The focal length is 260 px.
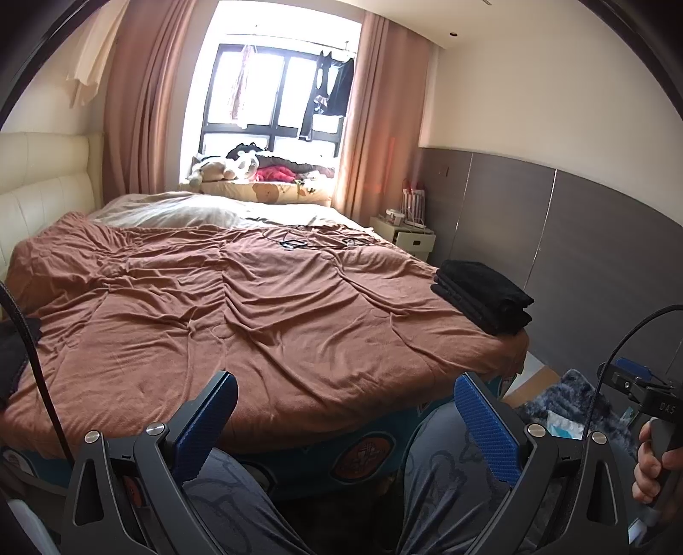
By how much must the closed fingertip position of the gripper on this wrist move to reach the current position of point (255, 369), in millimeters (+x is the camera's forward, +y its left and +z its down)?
(294, 151, 92)

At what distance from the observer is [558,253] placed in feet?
3.78

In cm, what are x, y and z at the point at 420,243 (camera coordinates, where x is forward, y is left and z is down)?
(190.3, -59.1, -40.0)

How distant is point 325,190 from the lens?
1892 millimetres

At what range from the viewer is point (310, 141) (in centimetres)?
219.4

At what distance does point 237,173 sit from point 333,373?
179.5cm

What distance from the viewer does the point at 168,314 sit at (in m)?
0.50

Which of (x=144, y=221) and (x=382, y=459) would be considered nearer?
(x=382, y=459)

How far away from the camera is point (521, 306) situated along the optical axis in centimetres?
68.4

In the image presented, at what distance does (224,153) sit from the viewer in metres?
2.09

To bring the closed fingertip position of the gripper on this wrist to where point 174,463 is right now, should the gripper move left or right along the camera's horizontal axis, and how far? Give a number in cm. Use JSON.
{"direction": "left", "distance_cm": 5.5}

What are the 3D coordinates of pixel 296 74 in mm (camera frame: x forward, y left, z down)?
(1825, 445, -2144)

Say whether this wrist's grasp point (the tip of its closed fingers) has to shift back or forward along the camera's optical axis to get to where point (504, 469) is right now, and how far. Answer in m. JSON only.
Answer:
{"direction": "back", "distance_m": 0.064}

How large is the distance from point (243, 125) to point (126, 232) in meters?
1.63

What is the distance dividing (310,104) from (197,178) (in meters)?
1.19

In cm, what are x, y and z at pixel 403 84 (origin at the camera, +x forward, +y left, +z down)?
(160.4, -50.4, -176.2)

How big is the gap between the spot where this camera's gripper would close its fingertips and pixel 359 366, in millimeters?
360

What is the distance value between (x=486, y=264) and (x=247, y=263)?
5.150 feet

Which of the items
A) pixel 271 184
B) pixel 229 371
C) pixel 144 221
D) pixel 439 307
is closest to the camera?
pixel 229 371

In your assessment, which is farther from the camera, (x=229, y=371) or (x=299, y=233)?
(x=299, y=233)

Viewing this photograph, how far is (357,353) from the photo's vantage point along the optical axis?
513mm

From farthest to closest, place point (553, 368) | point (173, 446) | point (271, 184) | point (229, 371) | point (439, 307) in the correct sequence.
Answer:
point (271, 184), point (553, 368), point (439, 307), point (229, 371), point (173, 446)

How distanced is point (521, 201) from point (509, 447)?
1.81 metres

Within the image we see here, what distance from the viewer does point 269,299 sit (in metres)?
0.64

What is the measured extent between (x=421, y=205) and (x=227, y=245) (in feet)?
5.43

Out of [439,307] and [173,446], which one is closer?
[173,446]

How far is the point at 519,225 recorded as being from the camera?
137.1cm
